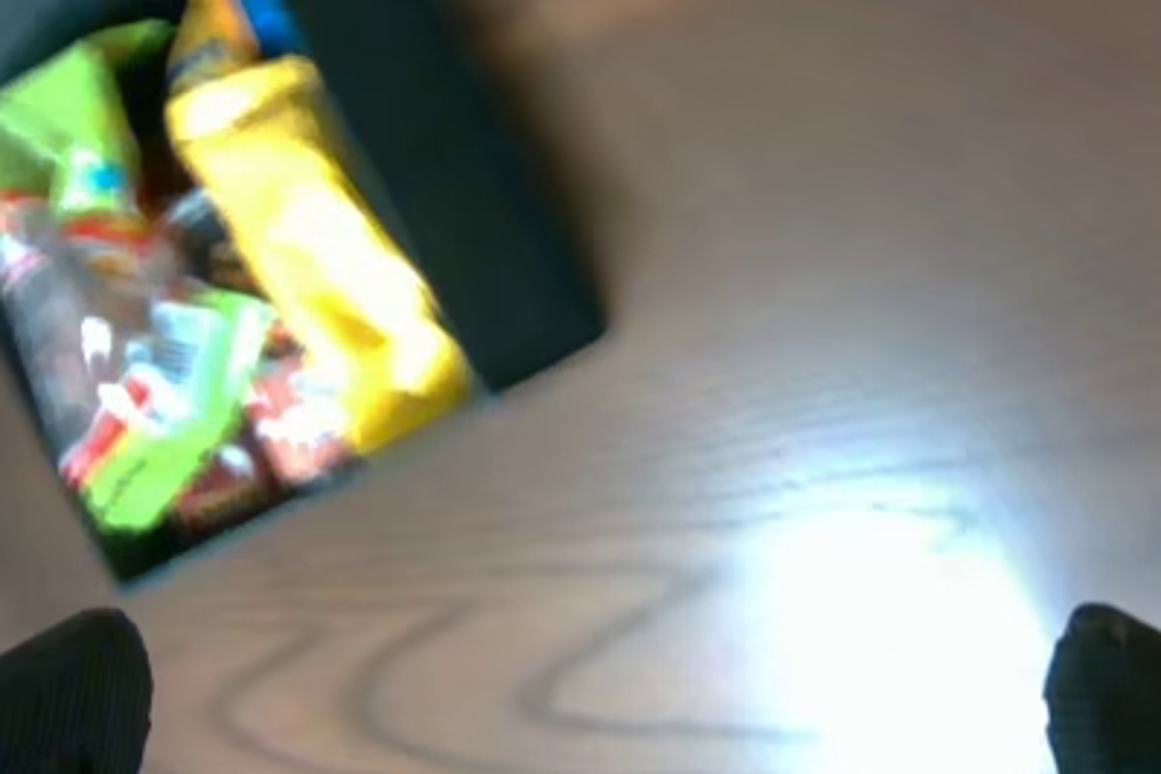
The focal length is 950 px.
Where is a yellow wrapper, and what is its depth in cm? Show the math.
Position in the image: (333, 269)
Edges: (230, 77), (412, 428)
Apparent span = sqrt((412 - 230)**2 + (428 - 77)**2) = 395 px
True span ~ 12.1 cm
Distance = focal length * true span / apparent span = 950 * 12.1 / 395 = 29.1 cm
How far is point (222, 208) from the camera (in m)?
0.288
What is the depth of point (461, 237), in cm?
28.5
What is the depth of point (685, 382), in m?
0.317
